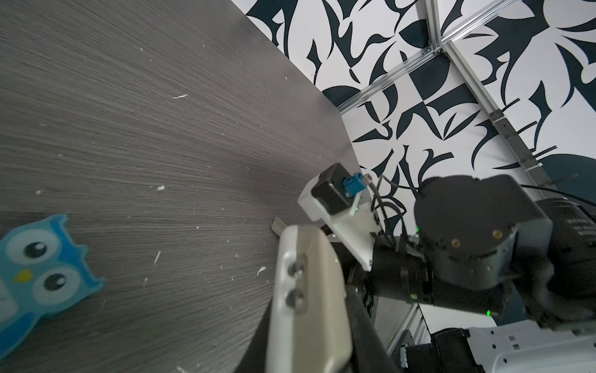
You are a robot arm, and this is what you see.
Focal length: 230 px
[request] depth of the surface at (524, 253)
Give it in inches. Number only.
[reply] 6
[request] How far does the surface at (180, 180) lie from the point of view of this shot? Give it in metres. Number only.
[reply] 0.23
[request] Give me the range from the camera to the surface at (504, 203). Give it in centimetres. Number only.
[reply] 13
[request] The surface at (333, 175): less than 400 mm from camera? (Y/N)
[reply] Y
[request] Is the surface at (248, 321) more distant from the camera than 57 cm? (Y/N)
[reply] N
